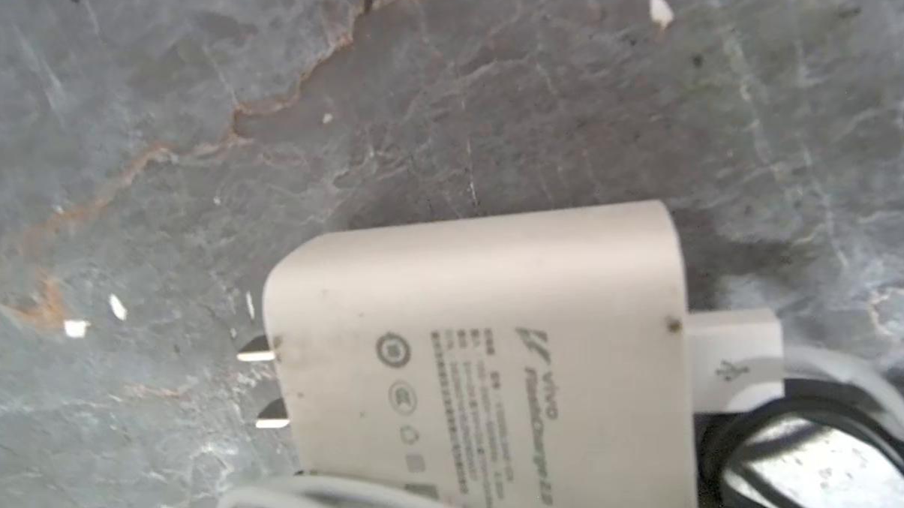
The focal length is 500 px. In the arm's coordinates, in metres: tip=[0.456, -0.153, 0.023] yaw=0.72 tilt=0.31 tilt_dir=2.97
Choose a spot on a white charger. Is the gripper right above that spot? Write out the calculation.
White charger: pixel (482, 366)
Where the gripper would land: (496, 468)
Gap right in the picture ≈ 0.003 m
Gap up in the picture ≈ 0.037 m
Picture right, in the arm's axes = (cos(yaw), sin(yaw)) = (cos(0.72), sin(0.72)) = (0.752, 0.659)
Picture up, in the arm's axes = (-sin(yaw), cos(yaw)) = (-0.659, 0.752)
Move = gap right × picture right + gap up × picture up = 0.003 × (0.752, 0.659) + 0.037 × (-0.659, 0.752) = (-0.022, 0.030) m
New position = tip + move = (0.456, -0.153) + (-0.022, 0.030) = (0.434, -0.123) m
Length of the move = √((-0.022)² + 0.030²) = 0.037 m
Lined up (within 0.02 m)? 0.037 ≥ 0.02, so no
